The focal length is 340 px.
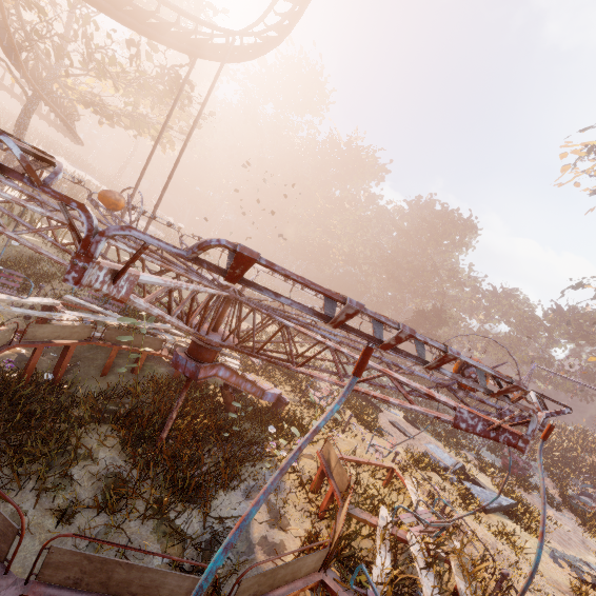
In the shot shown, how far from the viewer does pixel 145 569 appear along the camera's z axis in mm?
3145

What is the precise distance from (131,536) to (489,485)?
15164mm

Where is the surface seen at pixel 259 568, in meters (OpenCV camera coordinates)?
(-0.59, 4.21, 5.32)

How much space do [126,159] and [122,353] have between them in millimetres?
53137

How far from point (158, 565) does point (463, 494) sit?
35.2 feet

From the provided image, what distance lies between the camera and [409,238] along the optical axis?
217 ft

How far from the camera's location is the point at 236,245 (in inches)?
49.3

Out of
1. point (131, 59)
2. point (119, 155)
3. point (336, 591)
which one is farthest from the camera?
point (119, 155)

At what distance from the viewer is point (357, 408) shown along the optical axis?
15.8 meters

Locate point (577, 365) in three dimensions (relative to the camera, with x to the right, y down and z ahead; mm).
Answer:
(15615, 3777, 18528)

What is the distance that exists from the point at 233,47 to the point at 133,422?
53.0 feet

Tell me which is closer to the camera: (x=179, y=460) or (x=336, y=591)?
(x=336, y=591)

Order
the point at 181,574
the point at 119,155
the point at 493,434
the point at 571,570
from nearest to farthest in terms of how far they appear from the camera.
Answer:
the point at 493,434 → the point at 181,574 → the point at 571,570 → the point at 119,155

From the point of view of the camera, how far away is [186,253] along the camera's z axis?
130cm

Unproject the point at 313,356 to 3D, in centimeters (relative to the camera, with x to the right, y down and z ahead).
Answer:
(18, 67, 387)

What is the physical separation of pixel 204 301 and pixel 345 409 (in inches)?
482

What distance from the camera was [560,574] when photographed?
380 inches

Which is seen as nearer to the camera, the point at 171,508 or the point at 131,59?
the point at 171,508

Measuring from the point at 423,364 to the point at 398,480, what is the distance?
32.2 feet

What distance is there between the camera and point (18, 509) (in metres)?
3.00

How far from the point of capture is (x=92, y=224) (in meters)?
1.21

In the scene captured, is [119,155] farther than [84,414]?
Yes

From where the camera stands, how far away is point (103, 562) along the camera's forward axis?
306cm
